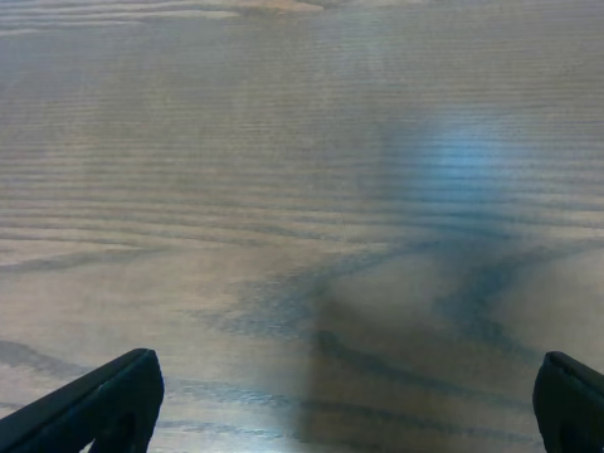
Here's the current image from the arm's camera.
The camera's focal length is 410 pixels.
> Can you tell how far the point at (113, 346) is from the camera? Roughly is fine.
Approximately 21 centimetres
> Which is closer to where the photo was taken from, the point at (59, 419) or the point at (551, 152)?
The point at (59, 419)
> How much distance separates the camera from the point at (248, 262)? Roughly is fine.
Approximately 22 centimetres
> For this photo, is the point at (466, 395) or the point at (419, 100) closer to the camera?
The point at (466, 395)
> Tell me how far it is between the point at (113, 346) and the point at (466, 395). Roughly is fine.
Approximately 17 centimetres
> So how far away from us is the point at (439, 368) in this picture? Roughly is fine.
Approximately 18 centimetres
